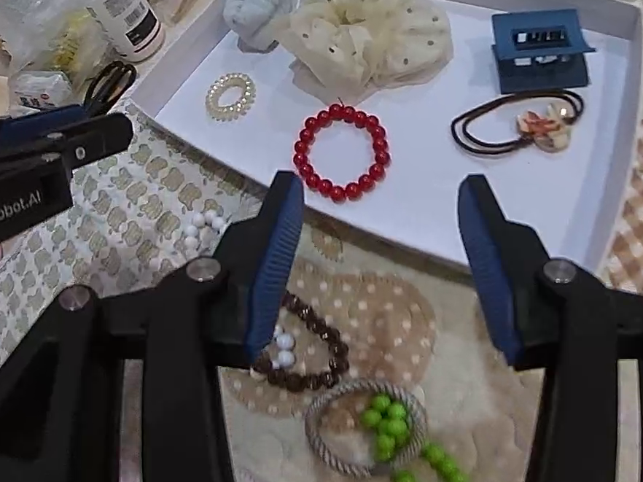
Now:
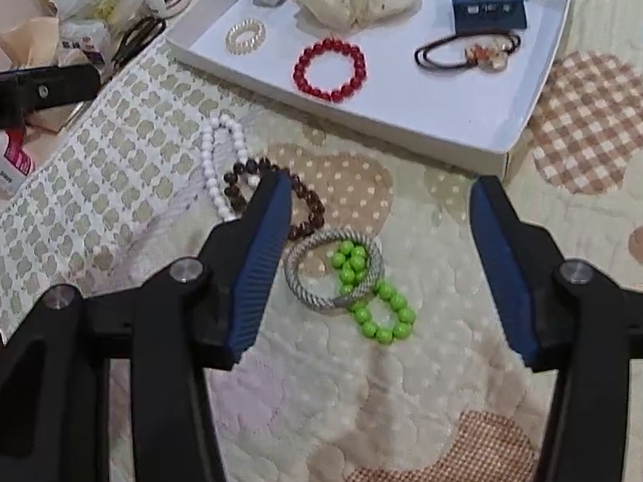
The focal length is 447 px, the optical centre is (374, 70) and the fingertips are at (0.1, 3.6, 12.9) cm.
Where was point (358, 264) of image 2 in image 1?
[398, 428]
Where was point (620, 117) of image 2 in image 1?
out of view
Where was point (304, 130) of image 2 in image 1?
[314, 236]
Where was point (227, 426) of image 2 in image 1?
out of view
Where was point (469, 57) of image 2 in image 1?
[523, 132]
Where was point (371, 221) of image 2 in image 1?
[409, 366]
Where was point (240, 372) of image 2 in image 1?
out of view
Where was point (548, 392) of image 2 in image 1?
out of view
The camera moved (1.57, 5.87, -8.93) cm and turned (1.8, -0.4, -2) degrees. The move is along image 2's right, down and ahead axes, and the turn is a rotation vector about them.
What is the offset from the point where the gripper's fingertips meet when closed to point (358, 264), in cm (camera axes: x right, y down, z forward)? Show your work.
In image 1: (398, 428)
Lens distortion: too large to triangulate
Estimated depth ~ 24.0 cm
Right of the camera ~ -0.9 cm
Down from the camera ~ 11.1 cm
Offset = (right, down, depth) - fingertips = (-0.9, 11.1, 24.0) - (0.1, 3.6, 12.9) = (-1.0, 7.5, 11.1) cm
Between the fingers? no
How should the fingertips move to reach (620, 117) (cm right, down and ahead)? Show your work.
In image 1: out of view, so can't triangulate
Estimated depth ~ 28.9 cm
Right of the camera ~ 17.9 cm
Down from the camera ~ 3.4 cm
Offset = (right, down, depth) - fingertips = (17.9, 3.4, 28.9) - (0.1, 3.6, 12.9) = (17.8, -0.2, 16.0) cm
Between the fingers? no
